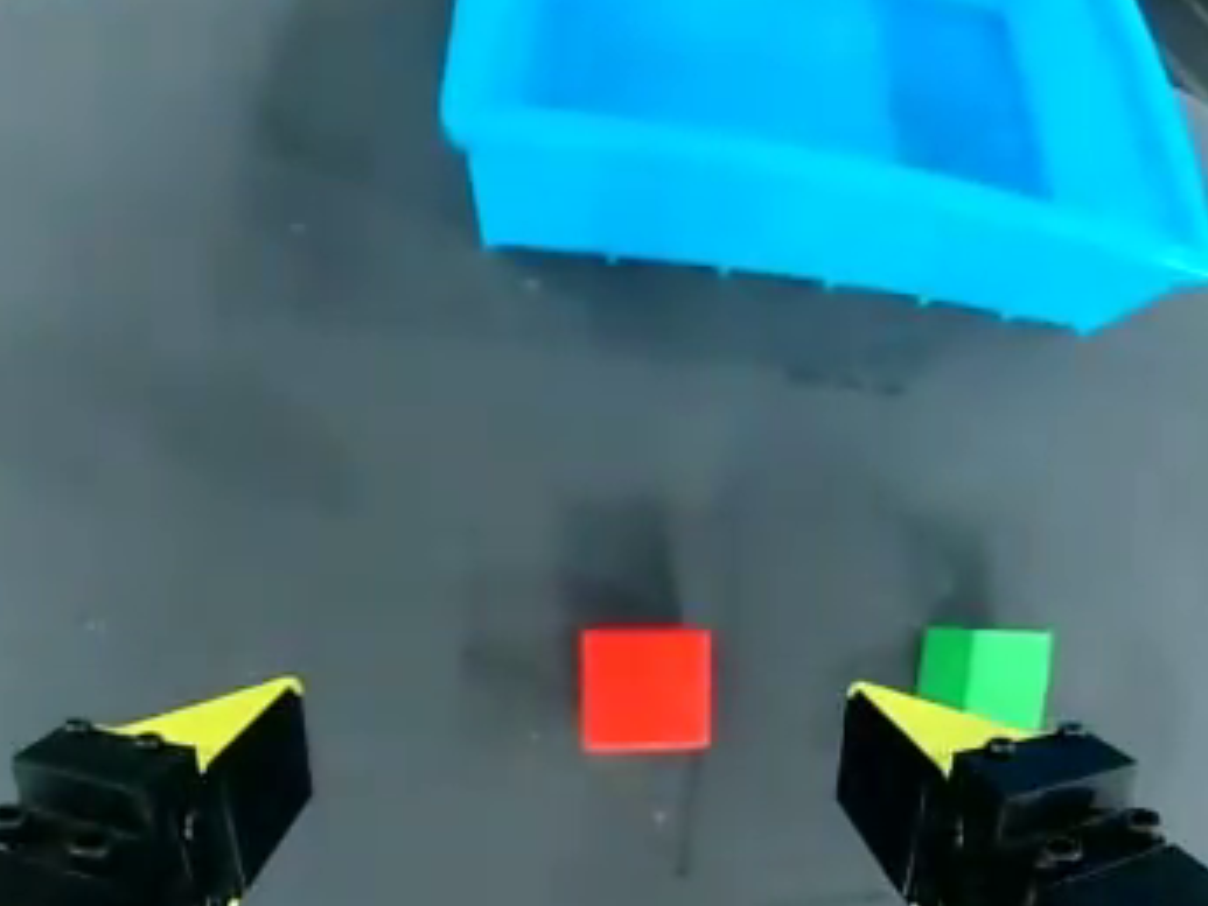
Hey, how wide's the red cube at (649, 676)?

30 millimetres.

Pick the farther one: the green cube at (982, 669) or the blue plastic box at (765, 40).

The blue plastic box.

